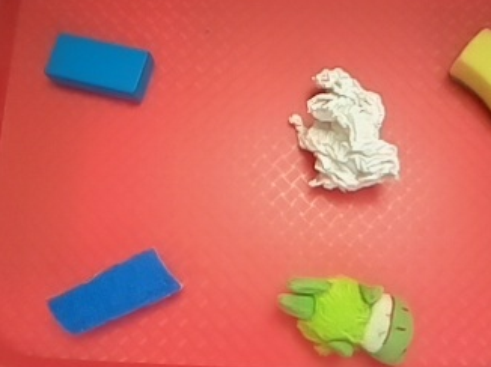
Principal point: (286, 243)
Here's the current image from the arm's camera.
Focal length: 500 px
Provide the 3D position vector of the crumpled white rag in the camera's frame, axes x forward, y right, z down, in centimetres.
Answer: (27.7, 3.5, -6.3)
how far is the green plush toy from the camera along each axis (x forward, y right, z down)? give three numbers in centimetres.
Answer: (26.0, 3.3, 3.8)
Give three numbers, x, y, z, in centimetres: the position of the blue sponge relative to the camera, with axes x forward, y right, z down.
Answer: (27.4, -9.5, 2.7)
